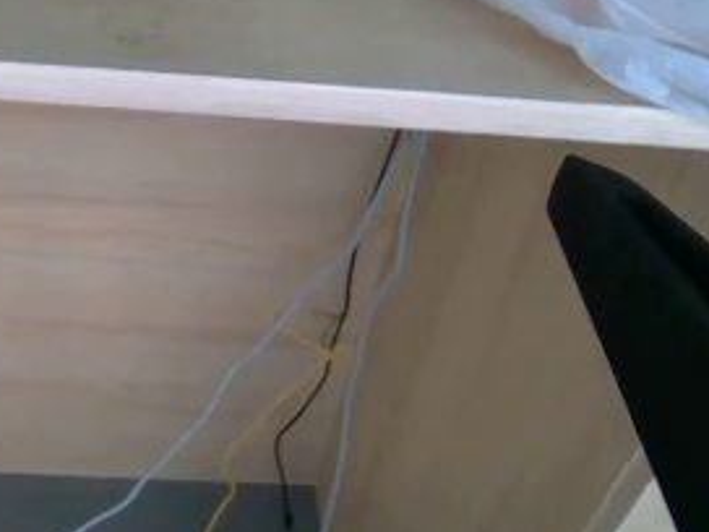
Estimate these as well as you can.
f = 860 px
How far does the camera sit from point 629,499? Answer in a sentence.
The camera's distance to point 629,499 comes out to 61.6 cm.
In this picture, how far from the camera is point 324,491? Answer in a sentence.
Point 324,491 lies at roughly 125.8 cm from the camera.
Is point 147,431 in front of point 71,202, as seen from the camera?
no
